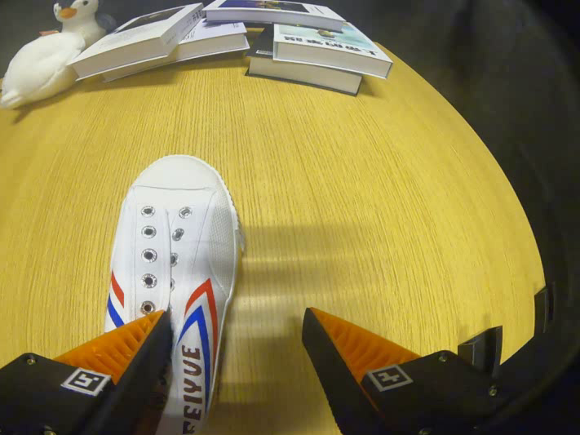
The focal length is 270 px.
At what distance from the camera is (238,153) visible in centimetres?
26.5

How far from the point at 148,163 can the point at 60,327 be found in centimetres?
21.1

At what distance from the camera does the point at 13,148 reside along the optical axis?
22.0 cm

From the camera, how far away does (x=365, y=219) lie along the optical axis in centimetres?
25.3

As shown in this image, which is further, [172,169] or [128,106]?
[128,106]

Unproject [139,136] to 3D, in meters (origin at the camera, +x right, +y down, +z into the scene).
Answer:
(-0.169, -0.108, 0.258)

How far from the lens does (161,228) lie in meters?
0.156

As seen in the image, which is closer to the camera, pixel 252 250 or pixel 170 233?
pixel 170 233

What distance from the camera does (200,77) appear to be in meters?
0.322

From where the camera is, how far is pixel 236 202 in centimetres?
23.9

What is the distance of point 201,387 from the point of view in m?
0.117

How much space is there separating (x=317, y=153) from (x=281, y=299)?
174 millimetres

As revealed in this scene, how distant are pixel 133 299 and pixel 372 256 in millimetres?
198

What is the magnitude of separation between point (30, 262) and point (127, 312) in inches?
6.46

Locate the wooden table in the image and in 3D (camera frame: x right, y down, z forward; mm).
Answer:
(375, 186), at (92, -37, 274)

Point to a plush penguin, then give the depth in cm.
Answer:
[53, 51], 20.6 cm

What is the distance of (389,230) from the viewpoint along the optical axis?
0.252m

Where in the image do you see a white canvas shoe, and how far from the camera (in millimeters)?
(175, 235), 157 millimeters

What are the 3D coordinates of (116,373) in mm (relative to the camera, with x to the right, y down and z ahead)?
(-63, 72, 71)

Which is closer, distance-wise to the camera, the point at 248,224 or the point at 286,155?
the point at 248,224
